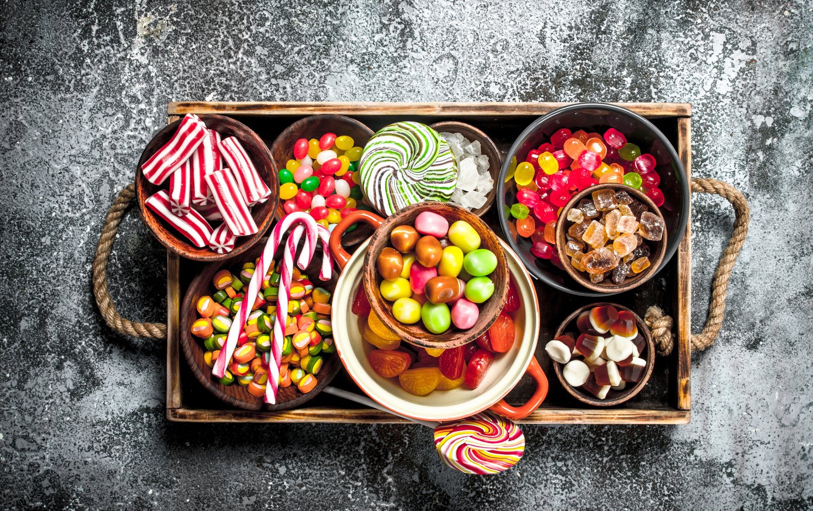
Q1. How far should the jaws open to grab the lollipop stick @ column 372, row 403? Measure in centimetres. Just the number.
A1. 0.5

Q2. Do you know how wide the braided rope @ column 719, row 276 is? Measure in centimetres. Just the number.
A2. 1.2

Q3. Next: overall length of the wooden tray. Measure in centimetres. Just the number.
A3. 42.9

